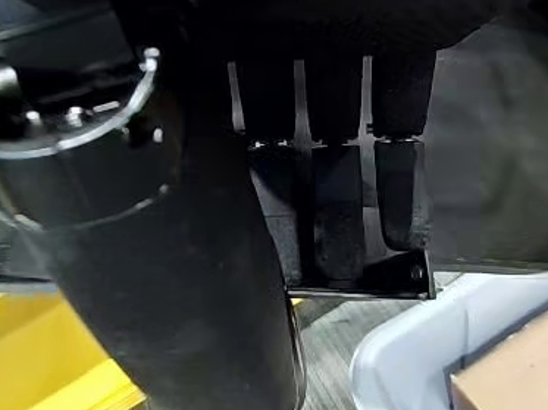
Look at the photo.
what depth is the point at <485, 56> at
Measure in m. The depth is 0.170 m.
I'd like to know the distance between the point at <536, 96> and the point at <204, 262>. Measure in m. 0.152 m or so.
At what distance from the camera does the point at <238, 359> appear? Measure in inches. It's about 3.3 in away.
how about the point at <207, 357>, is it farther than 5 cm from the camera Yes.
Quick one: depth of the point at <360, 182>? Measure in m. The point at <360, 182> sits about 0.113 m away.
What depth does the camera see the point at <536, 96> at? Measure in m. Around 0.163 m.
